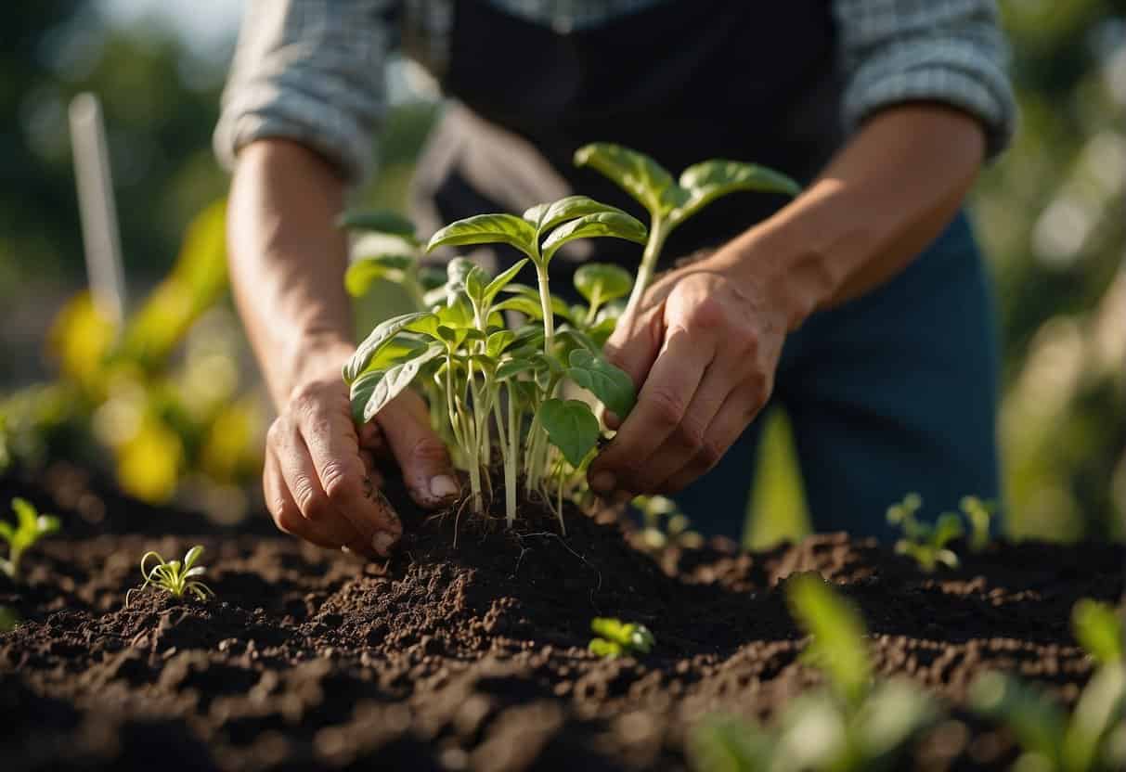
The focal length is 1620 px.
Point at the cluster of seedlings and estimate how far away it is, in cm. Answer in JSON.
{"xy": [549, 339], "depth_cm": 97.7}
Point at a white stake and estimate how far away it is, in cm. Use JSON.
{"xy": [97, 206], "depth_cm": 191.5}
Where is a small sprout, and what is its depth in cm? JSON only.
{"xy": [174, 575], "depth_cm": 98.9}
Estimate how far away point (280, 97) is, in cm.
124.9
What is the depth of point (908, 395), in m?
1.419
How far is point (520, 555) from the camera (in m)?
1.003
